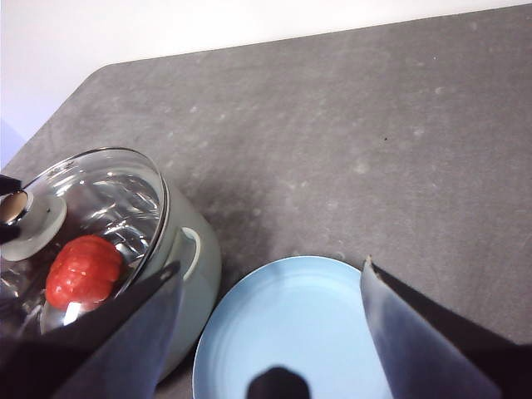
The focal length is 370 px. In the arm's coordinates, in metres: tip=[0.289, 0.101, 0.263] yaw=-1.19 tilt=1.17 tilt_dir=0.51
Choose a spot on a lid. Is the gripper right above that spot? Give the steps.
Lid: at (105, 193)
Spot straight below the gripper: below the picture
Error right in the picture ≈ -0.250 m
Error up in the picture ≈ 0.243 m
Picture right, in the arm's axes = (cos(yaw), sin(yaw)) = (cos(-1.19), sin(-1.19)) = (0.372, -0.928)
Picture up, in the arm's axes = (-sin(yaw), cos(yaw)) = (0.928, 0.372)
Move = error right × picture right + error up × picture up = -0.250 × (0.372, -0.928) + 0.243 × (0.928, 0.372) = (0.133, 0.322) m
Target = tip + move = (0.289, 0.101) + (0.133, 0.322) = (0.422, 0.423) m
Distance to move = √(0.133² + 0.322²) = 0.348 m
Lined up (within 0.02 m)? 0.348 ≥ 0.02, so no
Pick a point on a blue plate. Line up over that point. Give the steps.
Blue plate: at (293, 316)
Spot straight below the gripper: below the picture
Error right in the picture ≈ -0.048 m
Error up in the picture ≈ 0.109 m
Picture right, in the arm's axes = (cos(yaw), sin(yaw)) = (cos(-1.19), sin(-1.19)) = (0.372, -0.928)
Picture up, in the arm's axes = (-sin(yaw), cos(yaw)) = (0.928, 0.372)
Move = error right × picture right + error up × picture up = -0.048 × (0.372, -0.928) + 0.109 × (0.928, 0.372) = (0.083, 0.085) m
Target = tip + move = (0.289, 0.101) + (0.083, 0.085) = (0.372, 0.186) m
Distance to move = √(0.083² + 0.085²) = 0.119 m
Lined up to begin with (within 0.02 m)? 0.119 ≥ 0.02, so no
